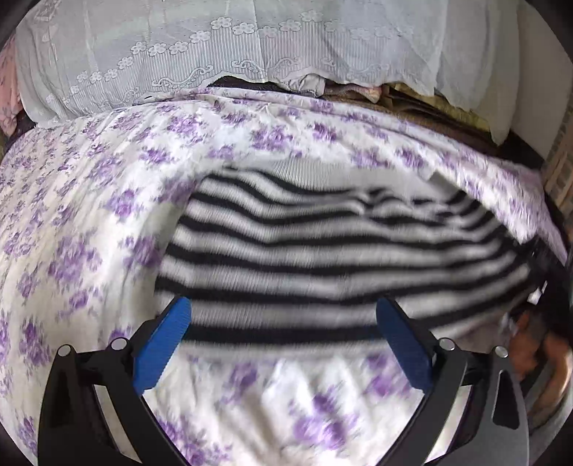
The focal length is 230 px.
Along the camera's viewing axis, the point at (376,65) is 0.41 metres out.
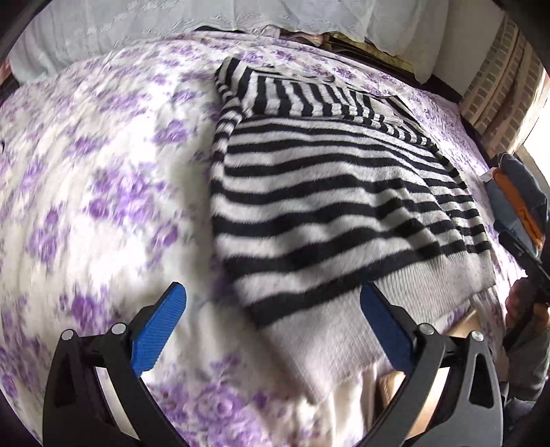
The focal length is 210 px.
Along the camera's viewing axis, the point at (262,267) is 0.12 metres out.
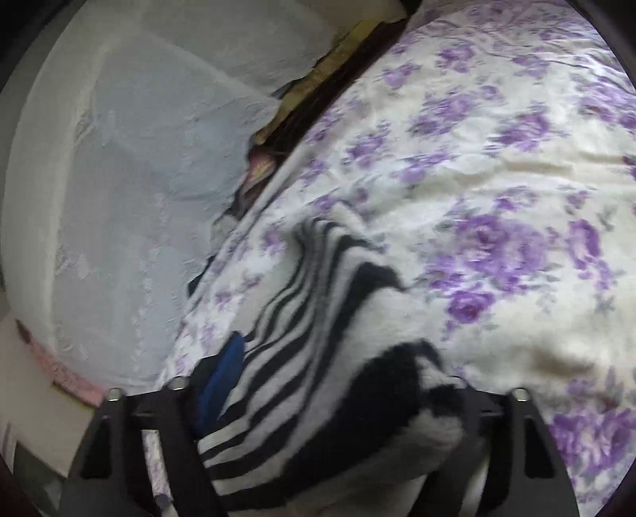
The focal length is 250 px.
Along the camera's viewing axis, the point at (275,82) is 0.38 metres out.
